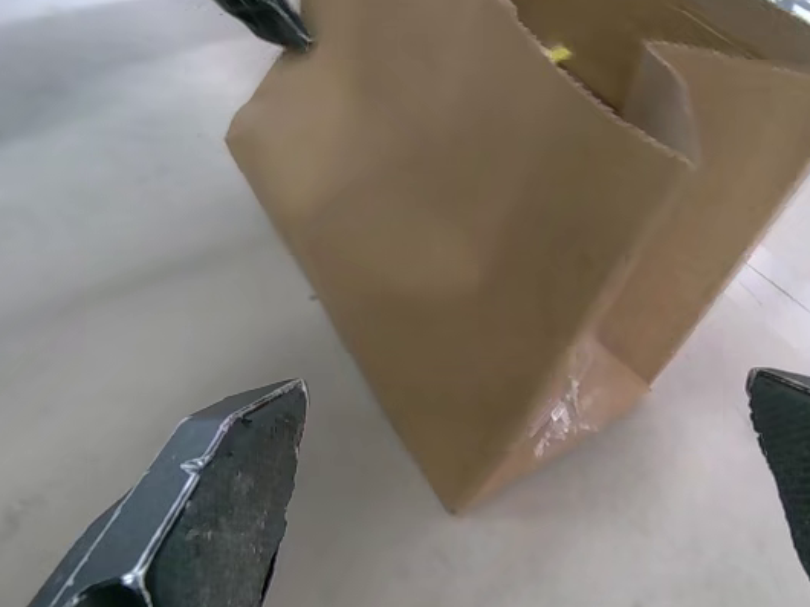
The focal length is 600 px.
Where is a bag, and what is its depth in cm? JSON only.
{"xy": [494, 253], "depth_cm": 15.9}
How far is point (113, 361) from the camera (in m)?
0.210
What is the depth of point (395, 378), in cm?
20.9
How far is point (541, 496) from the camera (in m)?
0.211
